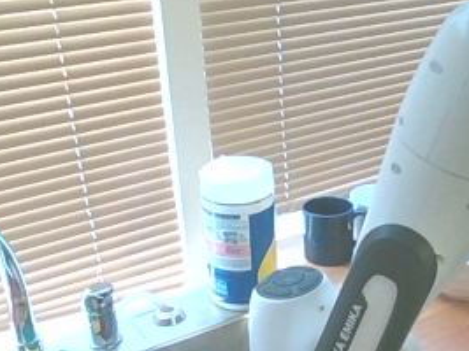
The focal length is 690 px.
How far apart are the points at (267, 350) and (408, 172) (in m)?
0.26
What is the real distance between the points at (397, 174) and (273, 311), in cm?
21.0
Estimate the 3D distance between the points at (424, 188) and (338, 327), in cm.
12.9
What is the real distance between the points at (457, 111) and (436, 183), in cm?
5.6
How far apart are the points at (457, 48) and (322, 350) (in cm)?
25.5
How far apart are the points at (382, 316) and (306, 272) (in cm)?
17.3
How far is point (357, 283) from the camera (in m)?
0.53
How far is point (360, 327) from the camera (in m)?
0.54
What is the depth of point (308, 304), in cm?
66.2
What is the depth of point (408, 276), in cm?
50.8
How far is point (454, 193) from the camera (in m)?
0.50
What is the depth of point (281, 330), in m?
0.67
